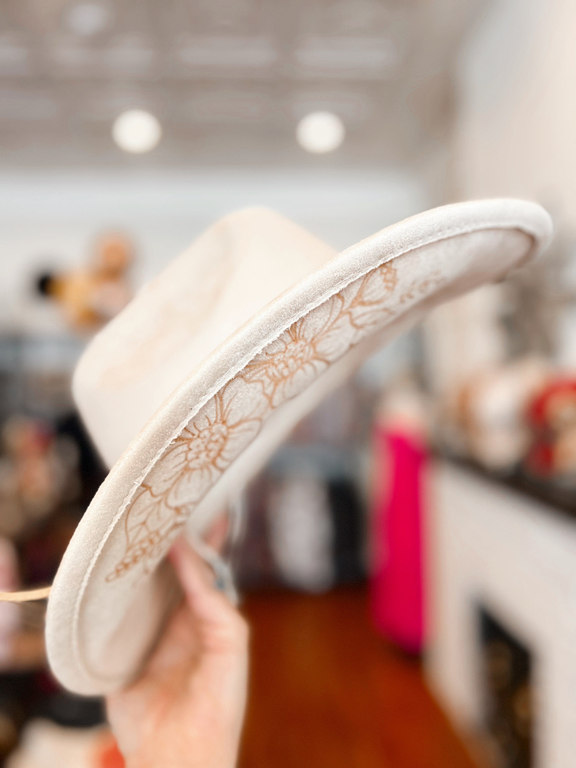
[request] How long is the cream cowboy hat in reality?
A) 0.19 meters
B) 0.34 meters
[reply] B
